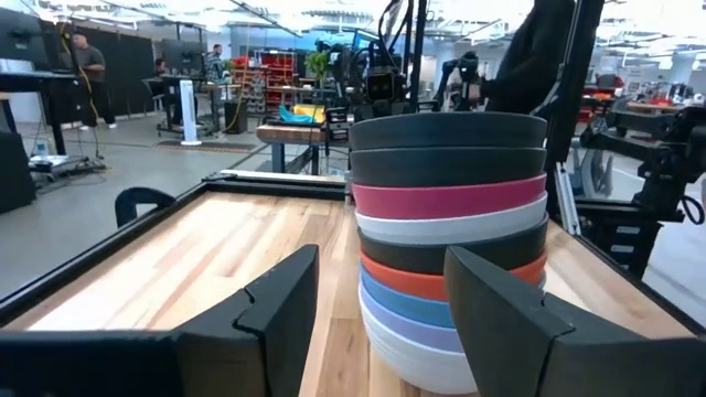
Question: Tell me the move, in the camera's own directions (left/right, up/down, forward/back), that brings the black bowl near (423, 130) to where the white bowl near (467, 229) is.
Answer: 2.6 cm to the right, 6.0 cm down, 0.2 cm back

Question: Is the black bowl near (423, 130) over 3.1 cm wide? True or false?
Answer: False

